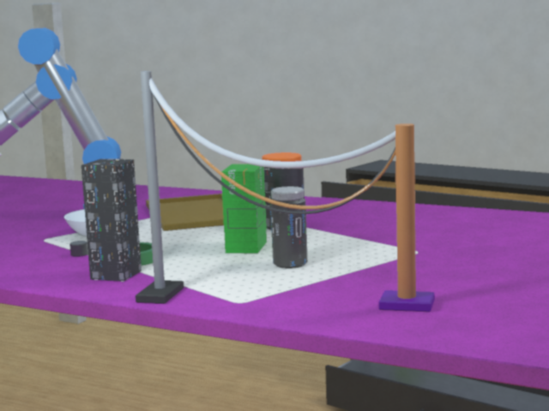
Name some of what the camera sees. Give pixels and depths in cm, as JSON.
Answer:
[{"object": "tray", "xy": [190, 211], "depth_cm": 225.3}, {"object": "cylinder", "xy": [78, 248], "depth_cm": 188.6}]

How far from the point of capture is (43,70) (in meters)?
2.161

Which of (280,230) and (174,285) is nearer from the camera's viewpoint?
(174,285)

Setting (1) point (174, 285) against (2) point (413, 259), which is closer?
(2) point (413, 259)

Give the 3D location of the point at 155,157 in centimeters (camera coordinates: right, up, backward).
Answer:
(-18.9, 7.7, -156.2)

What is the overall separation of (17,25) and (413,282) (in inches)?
136.18

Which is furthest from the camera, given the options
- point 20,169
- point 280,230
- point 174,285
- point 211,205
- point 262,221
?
point 20,169

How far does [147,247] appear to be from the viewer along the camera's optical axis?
187.2cm

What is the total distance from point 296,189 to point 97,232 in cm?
35.5

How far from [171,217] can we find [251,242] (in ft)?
1.313

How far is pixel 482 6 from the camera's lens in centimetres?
472.1

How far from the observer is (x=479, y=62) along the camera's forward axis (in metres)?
4.773

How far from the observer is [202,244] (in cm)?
195.0

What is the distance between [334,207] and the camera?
4.937 feet

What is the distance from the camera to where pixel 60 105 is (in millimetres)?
2186

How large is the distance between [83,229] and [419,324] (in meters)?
0.862

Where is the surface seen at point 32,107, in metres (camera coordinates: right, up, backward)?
(-0.539, 0.219, -2.186)

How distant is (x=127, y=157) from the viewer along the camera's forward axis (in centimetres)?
468.4
